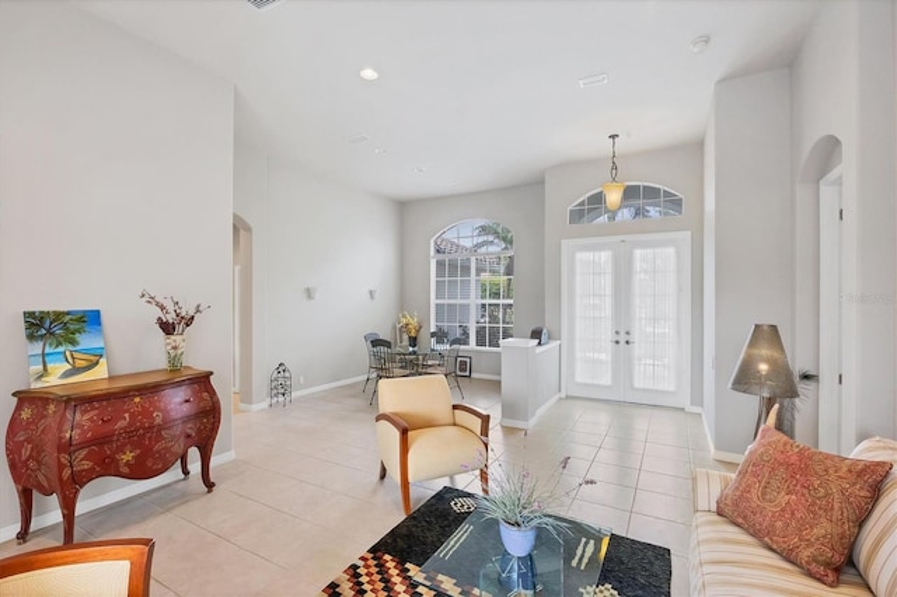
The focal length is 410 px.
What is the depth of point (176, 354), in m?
3.225
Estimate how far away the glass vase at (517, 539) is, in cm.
158.9
